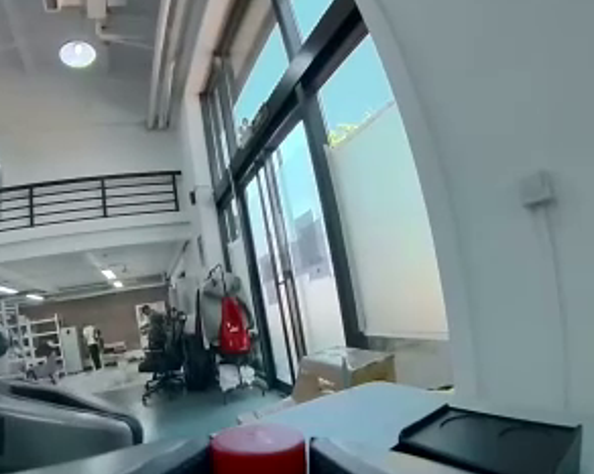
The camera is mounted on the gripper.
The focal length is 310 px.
The distance between the lens and pixel (x=369, y=110) is 1.8 m.
In camera coordinates, pixel (x=186, y=418) has a depth of 2.7 m.
Of pixel (x=255, y=7) and pixel (x=53, y=155), the shallower in depth is pixel (x=255, y=7).
In this photo, of pixel (x=92, y=86) and pixel (x=281, y=385), the more distant one is pixel (x=92, y=86).
By my estimate, pixel (x=261, y=220) is 3.3 m from the camera.
The straight-line distance between pixel (x=261, y=220) and pixel (x=92, y=86) is 4.5 m.
The segment joining pixel (x=281, y=385) and pixel (x=369, y=110) has a length of 2.8 m.
